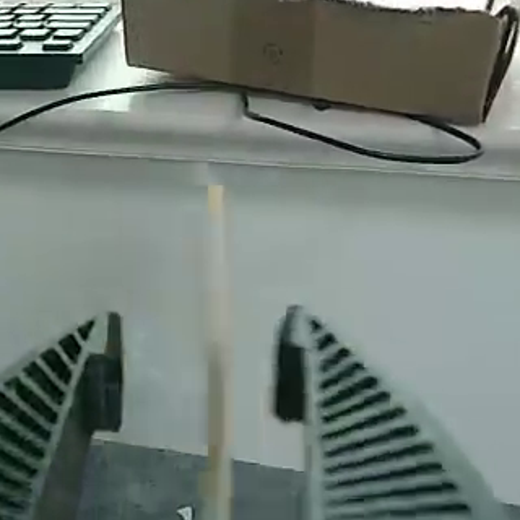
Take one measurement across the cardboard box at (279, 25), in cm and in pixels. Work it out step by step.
Physical size ≈ 18.9 cm
Opposite edges: (123, 13), (515, 44)
Size in the image = √((515 - 123)² + (44 - 13)²) = 393 px
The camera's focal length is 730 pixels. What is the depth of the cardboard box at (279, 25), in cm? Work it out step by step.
Depth = focal length × physical size / size in the image = 730 × 18.9 / 393 = 35.1 cm
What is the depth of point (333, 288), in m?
0.42
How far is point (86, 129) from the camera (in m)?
0.39
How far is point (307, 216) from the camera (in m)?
0.41
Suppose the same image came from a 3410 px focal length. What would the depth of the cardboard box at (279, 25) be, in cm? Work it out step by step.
Depth = focal length × physical size / size in the image = 3410 × 18.9 / 393 = 164.0 cm
